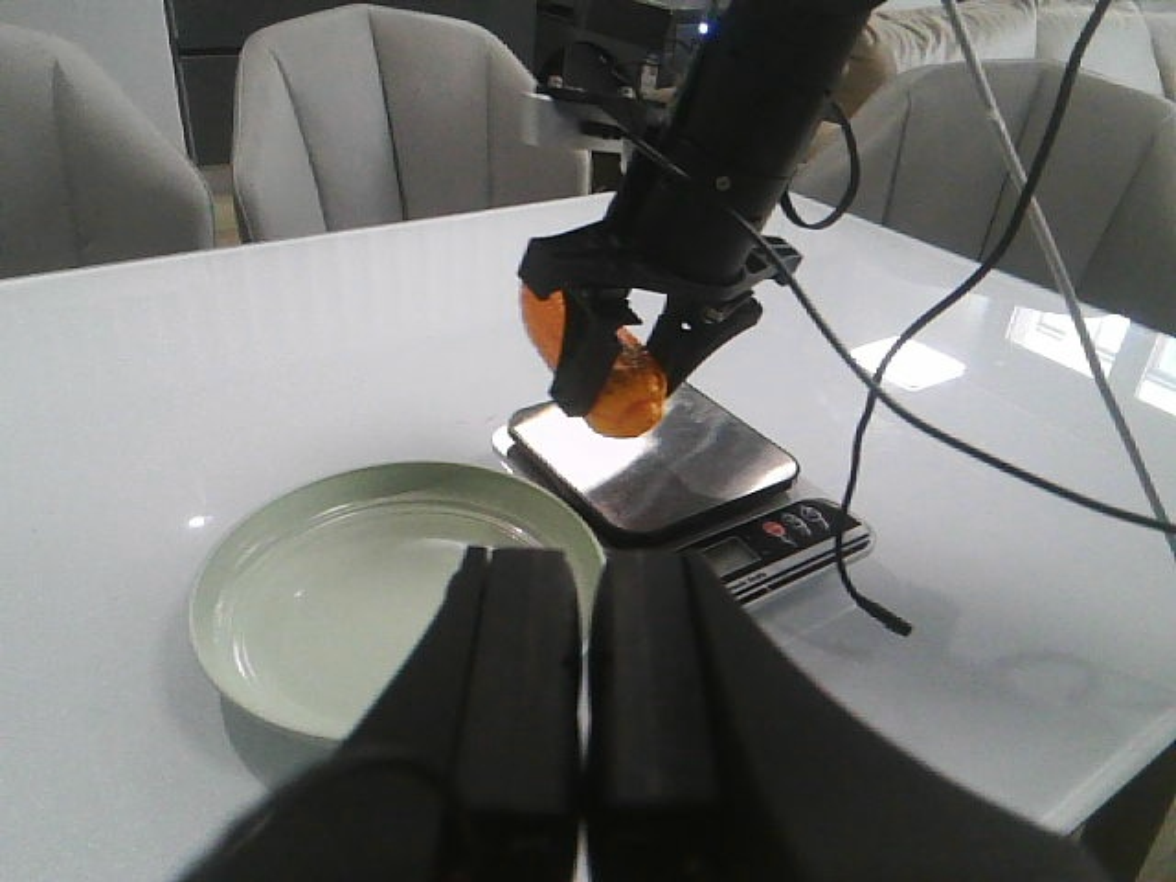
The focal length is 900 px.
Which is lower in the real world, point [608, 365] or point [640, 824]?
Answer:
Point [608, 365]
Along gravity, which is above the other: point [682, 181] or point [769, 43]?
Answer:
Point [769, 43]
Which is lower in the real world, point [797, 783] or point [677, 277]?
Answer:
Point [677, 277]
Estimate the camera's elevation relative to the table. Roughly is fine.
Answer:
326 millimeters
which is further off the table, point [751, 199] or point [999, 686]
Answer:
Point [751, 199]
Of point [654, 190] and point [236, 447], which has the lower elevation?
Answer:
Point [236, 447]
